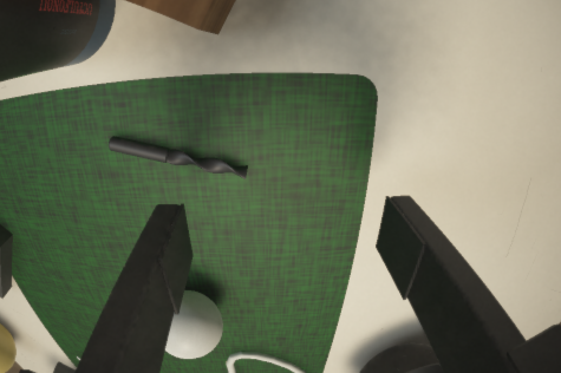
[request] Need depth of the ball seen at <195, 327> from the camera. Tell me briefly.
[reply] Estimated at 137 mm.
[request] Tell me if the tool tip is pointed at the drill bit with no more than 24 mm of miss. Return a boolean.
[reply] false
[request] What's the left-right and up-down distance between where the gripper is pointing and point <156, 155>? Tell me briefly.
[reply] Needs 56 mm to the left and 14 mm up to point at point <156, 155>.
